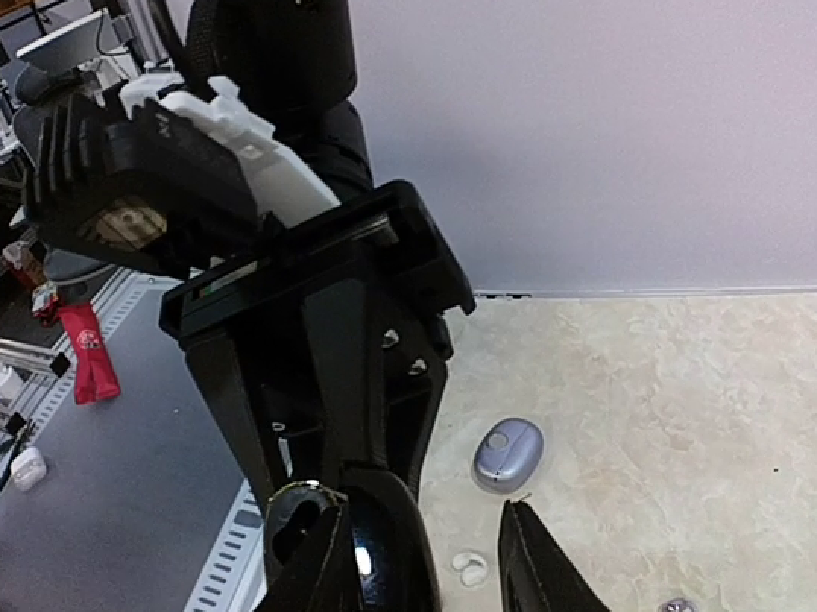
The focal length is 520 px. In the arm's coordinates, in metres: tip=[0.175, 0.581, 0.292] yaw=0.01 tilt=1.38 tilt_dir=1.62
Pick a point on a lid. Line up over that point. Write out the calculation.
Lid: pixel (386, 568)
Going straight down, the gripper lands at: (434, 544)
Error right in the image ~ -0.009 m
Error up in the image ~ -0.006 m
Image right, in the arm's axes = (cos(yaw), sin(yaw)) = (cos(0.01), sin(0.01)) = (1.000, 0.010)
Image up, in the arm's axes = (-sin(yaw), cos(yaw)) = (-0.010, 1.000)
Move = error right * image right + error up * image up = -0.009 * (1.000, 0.010) + (-0.006) * (-0.010, 1.000) = (-0.009, -0.006) m
Target = tip + move = (0.175, 0.581) + (-0.009, -0.006) = (0.166, 0.575) m
Length of the move = sqrt((-0.009)**2 + (-0.006)**2) = 0.011 m
Lined up already (within 0.02 m)? 0.011 < 0.02, so yes
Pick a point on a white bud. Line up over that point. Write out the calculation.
White bud: pixel (468, 562)
Going straight down, the gripper lands at: (434, 544)
Error right in the image ~ -0.021 m (measured in the arm's xy plane; from this camera angle, the point appears right of the landing spot)
Error up in the image ~ 0.095 m (measured in the arm's xy plane; from this camera angle, the point appears below the landing spot)
Image right, in the arm's axes = (cos(yaw), sin(yaw)) = (cos(0.01), sin(0.01)) = (1.000, 0.010)
Image up, in the arm's axes = (-sin(yaw), cos(yaw)) = (-0.010, 1.000)
Move = error right * image right + error up * image up = -0.021 * (1.000, 0.010) + 0.095 * (-0.010, 1.000) = (-0.022, 0.095) m
Target = tip + move = (0.175, 0.581) + (-0.022, 0.095) = (0.153, 0.676) m
Length of the move = sqrt((-0.022)**2 + 0.095**2) = 0.098 m
Lined up already (within 0.02 m)? 0.098 >= 0.02, so no
